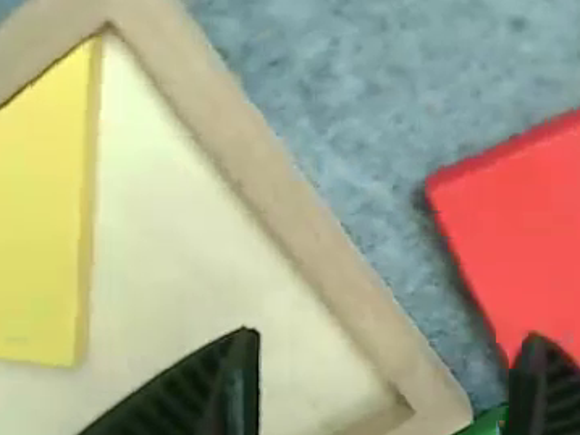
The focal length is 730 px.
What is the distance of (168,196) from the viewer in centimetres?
14.6

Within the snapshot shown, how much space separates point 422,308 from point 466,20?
0.203 ft

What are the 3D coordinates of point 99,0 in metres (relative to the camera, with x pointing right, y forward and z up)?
(-0.032, 0.125, 0.037)

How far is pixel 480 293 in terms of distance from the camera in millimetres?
147

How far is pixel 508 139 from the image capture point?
0.141 m

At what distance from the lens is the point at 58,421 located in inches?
6.78

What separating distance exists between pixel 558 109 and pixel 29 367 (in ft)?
0.413

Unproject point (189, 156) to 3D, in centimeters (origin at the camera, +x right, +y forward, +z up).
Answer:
(-1.9, 14.1, 1.2)

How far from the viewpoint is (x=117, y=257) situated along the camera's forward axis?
153mm

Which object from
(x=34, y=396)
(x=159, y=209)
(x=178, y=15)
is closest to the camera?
(x=178, y=15)

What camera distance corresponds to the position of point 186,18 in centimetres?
12.9

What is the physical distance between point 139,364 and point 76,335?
0.017m

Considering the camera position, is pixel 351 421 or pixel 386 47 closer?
pixel 386 47

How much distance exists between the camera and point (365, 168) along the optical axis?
0.146m

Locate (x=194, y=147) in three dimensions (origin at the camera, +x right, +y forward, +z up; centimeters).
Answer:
(-1.8, 14.0, 1.3)

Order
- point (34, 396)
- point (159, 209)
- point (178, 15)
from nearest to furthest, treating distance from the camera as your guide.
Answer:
point (178, 15), point (159, 209), point (34, 396)

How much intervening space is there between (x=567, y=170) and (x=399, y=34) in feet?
0.132

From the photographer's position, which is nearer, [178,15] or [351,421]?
[178,15]

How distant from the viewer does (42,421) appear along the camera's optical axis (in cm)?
17.2

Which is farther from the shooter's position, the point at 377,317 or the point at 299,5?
the point at 377,317

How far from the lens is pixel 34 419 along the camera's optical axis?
0.565 feet

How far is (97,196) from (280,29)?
0.161ft
